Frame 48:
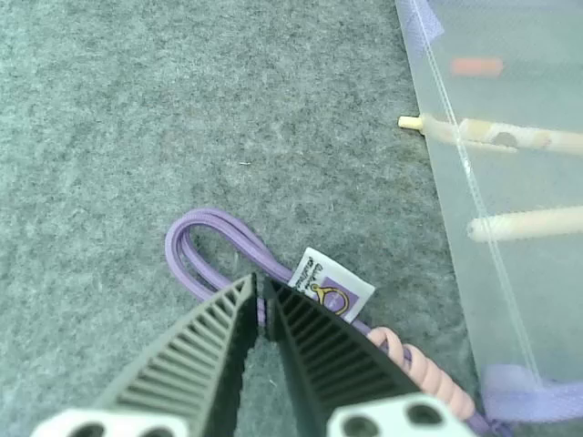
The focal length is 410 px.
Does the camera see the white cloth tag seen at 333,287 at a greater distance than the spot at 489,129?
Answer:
no
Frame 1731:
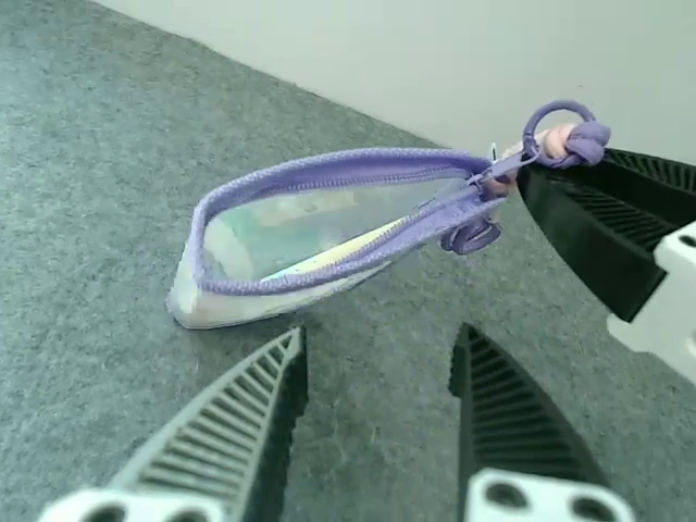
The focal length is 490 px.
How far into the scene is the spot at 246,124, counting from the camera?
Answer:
18.9 inches
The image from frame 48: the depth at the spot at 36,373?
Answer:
6.0 inches
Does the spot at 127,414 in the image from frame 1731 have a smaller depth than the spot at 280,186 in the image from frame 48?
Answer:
no
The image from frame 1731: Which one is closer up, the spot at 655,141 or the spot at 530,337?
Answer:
the spot at 530,337
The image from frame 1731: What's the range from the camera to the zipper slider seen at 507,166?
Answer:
7.4 inches
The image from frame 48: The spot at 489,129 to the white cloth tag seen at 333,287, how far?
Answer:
5.0 inches
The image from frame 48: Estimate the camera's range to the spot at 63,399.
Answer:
5.9 inches
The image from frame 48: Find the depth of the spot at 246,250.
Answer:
6.7 inches
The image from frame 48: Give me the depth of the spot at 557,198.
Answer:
7.9 inches
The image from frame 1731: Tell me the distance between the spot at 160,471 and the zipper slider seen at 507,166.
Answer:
6.2 inches
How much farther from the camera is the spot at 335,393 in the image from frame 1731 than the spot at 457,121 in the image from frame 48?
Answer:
5.4 inches
